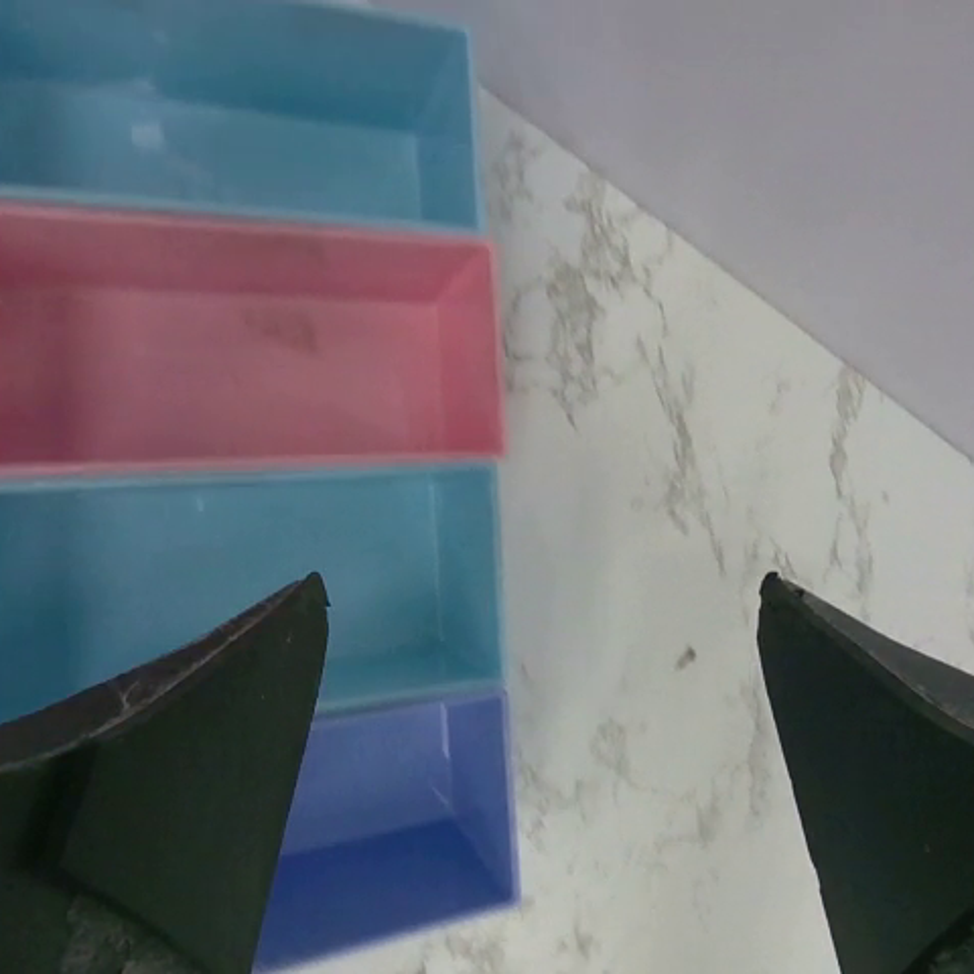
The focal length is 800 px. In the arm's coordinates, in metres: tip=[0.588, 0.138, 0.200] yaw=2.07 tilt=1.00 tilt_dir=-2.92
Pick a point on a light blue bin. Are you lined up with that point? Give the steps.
Light blue bin: pixel (41, 589)
Where the gripper would land if lowered straight down: (361, 574)
Offset right in the image ≈ -0.109 m
Offset up in the image ≈ -0.003 m
Image right, in the arm's axes = (cos(yaw), sin(yaw)) = (cos(2.07), sin(2.07)) = (-0.479, 0.878)
Image up, in the arm's axes = (-sin(yaw), cos(yaw)) = (-0.878, -0.479)
Move = offset right · image right + offset up · image up = -0.109 · (-0.479, 0.878) + (-0.003) · (-0.878, -0.479) = (0.055, -0.094) m
Target = tip + move = (0.588, 0.138) + (0.055, -0.094) = (0.643, 0.044) m
Length of the move = √(0.055² + (-0.094)²) = 0.109 m
Lined up (within 0.02 m)? 0.109 ≥ 0.02, so no
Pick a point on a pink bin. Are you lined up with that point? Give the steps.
Pink bin: pixel (82, 339)
Where the gripper would land if lowered straight down: (361, 574)
Offset right in the image ≈ -0.100 m
Offset up in the image ≈ 0.084 m
Image right, in the arm's axes = (cos(yaw), sin(yaw)) = (cos(2.07), sin(2.07)) = (-0.479, 0.878)
Image up, in the arm's axes = (-sin(yaw), cos(yaw)) = (-0.878, -0.479)
Move = offset right · image right + offset up · image up = -0.100 · (-0.479, 0.878) + 0.084 · (-0.878, -0.479) = (-0.026, -0.128) m
Target = tip + move = (0.588, 0.138) + (-0.026, -0.128) = (0.562, 0.010) m
Length of the move = √((-0.026)² + (-0.128)²) = 0.131 m
Lined up (within 0.02 m)? 0.131 ≥ 0.02, so no
